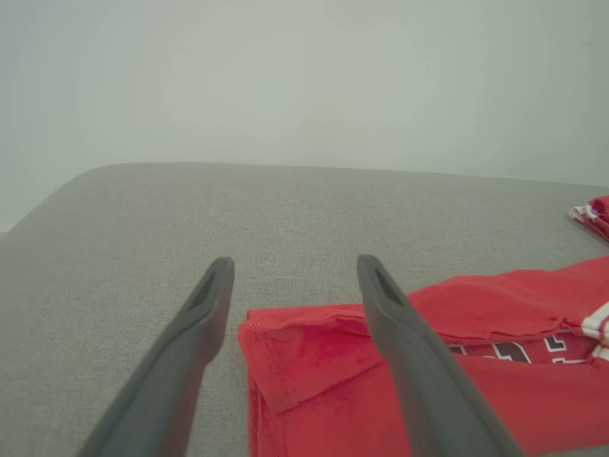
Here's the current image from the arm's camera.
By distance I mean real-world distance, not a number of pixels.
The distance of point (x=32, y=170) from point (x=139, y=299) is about 70.6 centimeters.
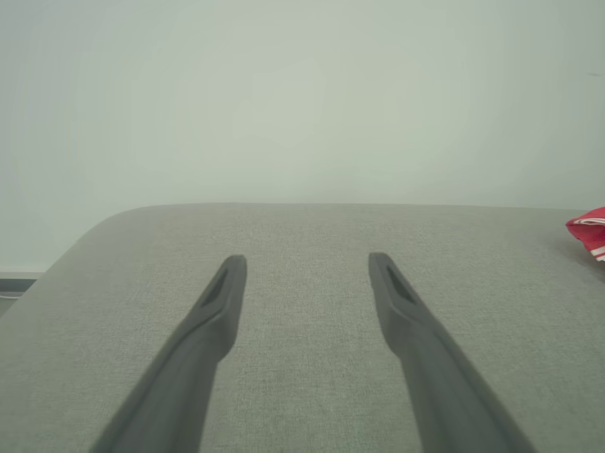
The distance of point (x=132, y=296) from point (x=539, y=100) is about 81.5 centimeters.
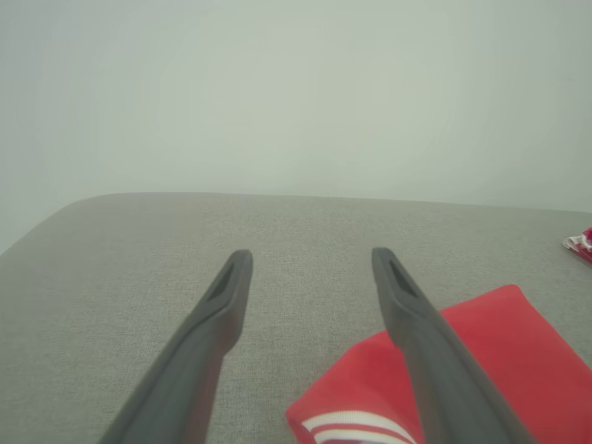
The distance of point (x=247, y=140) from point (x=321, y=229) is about 33.6 centimeters.
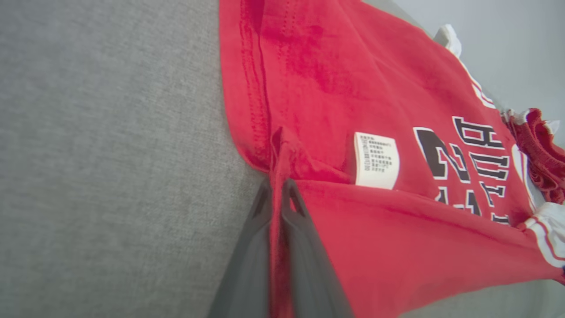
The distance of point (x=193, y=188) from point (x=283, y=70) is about 8.2 centimeters.
